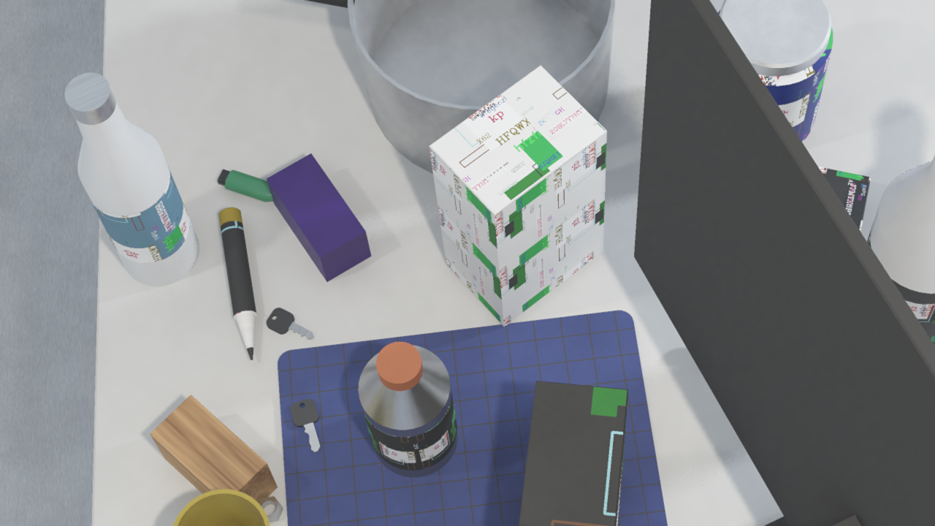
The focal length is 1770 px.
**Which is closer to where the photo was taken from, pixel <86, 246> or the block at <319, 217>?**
Looks like the block at <319, 217>.

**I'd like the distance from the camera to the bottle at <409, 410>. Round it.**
Roughly 1.2 meters from the viewpoint.

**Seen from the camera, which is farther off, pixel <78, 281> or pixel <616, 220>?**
The farther one is pixel <78, 281>.

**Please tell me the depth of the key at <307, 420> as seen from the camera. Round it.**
Close to 1.3 meters.

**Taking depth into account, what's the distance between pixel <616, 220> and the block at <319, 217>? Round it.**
That's roughly 0.2 meters.

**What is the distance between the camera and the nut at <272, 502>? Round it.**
About 1.3 meters from the camera.

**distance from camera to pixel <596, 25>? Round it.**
1.4 meters.

